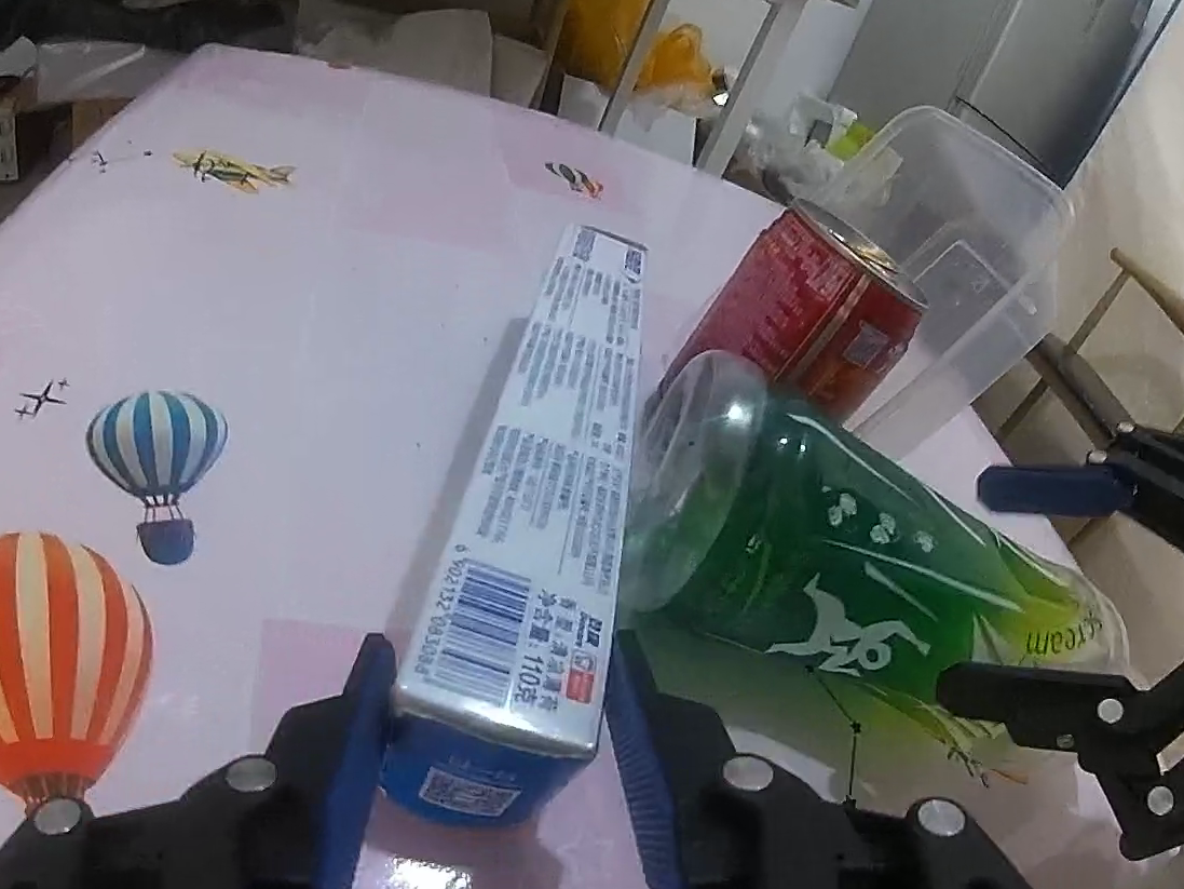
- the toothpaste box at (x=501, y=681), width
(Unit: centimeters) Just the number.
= 3.5
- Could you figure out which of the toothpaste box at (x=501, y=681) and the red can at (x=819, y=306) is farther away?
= red can
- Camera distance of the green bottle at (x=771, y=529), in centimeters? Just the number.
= 14.3
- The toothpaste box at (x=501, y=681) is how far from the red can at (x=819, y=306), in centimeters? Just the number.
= 15.3
